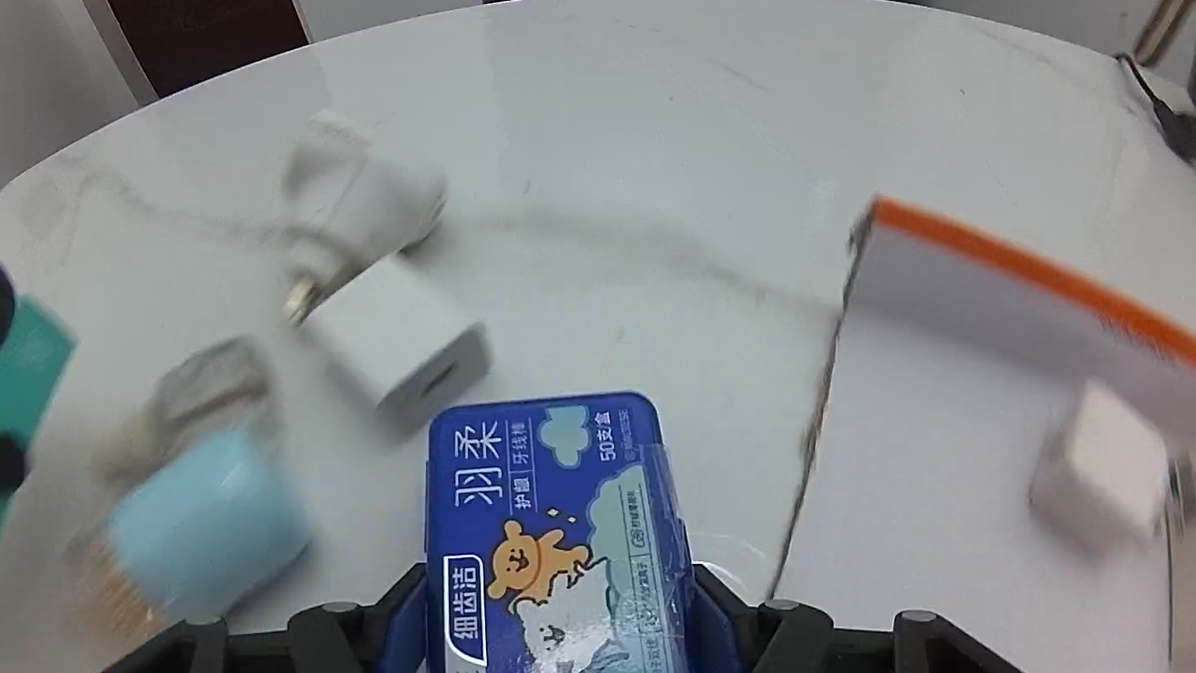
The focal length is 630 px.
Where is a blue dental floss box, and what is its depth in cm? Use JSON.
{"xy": [558, 558], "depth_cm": 12.4}
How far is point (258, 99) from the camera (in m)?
0.335
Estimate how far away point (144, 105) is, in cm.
175.1
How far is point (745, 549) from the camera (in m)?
0.162
